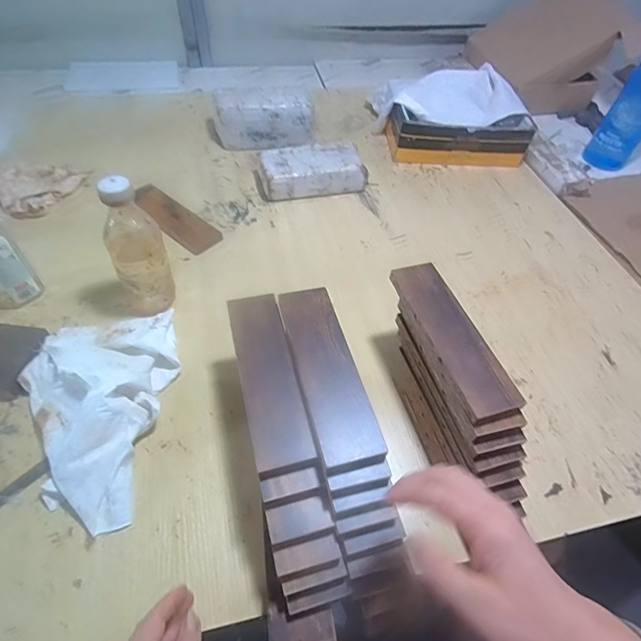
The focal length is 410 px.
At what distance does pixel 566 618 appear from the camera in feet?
0.79

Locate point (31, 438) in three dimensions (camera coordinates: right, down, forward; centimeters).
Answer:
(-36.0, 14.7, 50.5)

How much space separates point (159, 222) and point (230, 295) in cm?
22.1

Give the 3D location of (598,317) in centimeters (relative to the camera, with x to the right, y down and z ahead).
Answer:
(47.5, -0.6, 69.3)

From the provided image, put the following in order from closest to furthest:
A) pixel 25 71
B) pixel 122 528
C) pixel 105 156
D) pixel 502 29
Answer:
pixel 122 528
pixel 105 156
pixel 25 71
pixel 502 29

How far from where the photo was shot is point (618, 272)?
779mm

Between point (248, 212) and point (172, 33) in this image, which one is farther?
point (172, 33)

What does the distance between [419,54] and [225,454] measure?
1.42 m

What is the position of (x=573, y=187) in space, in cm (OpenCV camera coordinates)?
(56.7, -29.8, 90.8)

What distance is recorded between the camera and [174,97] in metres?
1.09

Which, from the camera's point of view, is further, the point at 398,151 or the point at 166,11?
the point at 166,11

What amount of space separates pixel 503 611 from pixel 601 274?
730mm

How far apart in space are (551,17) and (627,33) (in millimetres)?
214

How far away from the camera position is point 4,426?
51.0 cm

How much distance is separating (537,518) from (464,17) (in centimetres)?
144.3

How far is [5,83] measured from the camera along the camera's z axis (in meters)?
1.04

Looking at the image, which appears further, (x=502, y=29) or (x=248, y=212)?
(x=502, y=29)

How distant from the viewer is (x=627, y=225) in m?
0.88

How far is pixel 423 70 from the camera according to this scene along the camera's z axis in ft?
4.51

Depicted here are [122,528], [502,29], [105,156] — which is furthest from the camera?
[502,29]

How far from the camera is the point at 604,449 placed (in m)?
0.55

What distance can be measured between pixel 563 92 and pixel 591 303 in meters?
0.84

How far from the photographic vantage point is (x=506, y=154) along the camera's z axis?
939mm
